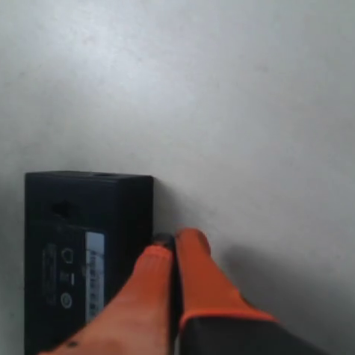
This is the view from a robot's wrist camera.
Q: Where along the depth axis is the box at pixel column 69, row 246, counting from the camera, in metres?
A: The camera is 0.132 metres from the box at pixel column 69, row 246.
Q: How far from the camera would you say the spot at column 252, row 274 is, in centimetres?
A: Looks like 13.1 centimetres.
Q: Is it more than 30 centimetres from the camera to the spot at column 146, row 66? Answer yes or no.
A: no
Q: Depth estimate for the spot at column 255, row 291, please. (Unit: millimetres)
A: Around 132 millimetres.
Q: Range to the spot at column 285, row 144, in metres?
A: It's about 0.123 metres away.
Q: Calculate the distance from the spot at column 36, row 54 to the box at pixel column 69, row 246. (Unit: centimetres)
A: I'd say 10.3 centimetres.
